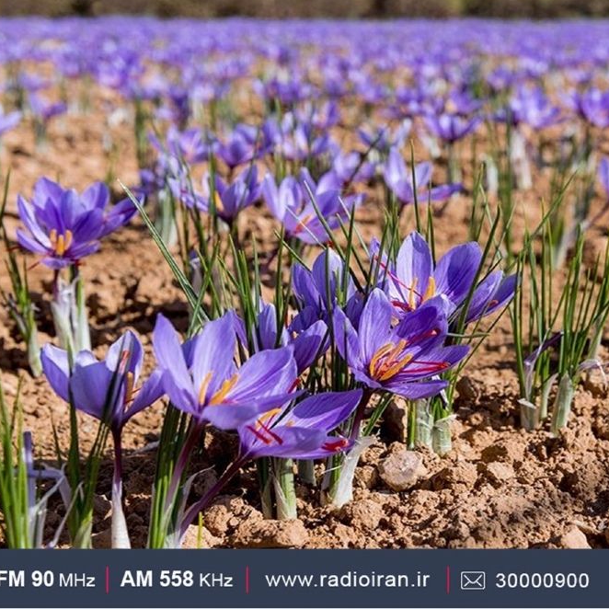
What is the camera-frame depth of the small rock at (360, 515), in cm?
81.3
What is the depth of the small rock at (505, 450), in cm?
88.6
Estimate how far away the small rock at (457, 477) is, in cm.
85.0
